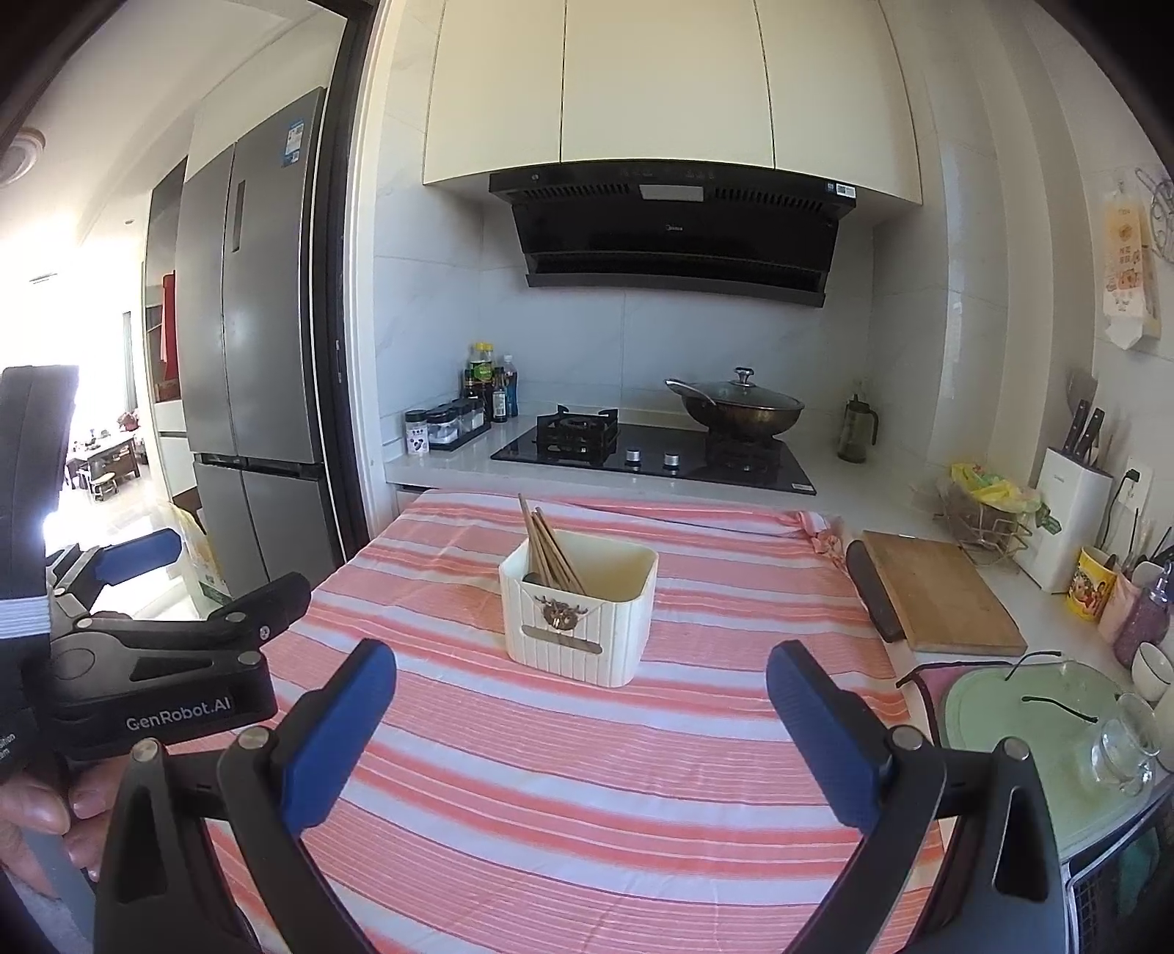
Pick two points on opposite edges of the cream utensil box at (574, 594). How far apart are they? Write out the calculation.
Real span: about 17.6 cm
Edge pixels: (561, 674), (585, 534)
Apparent span = sqrt((585 - 561)^2 + (674 - 534)^2) = 142 px
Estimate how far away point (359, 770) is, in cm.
35.4
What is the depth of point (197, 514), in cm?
140.2
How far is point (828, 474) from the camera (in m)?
1.023
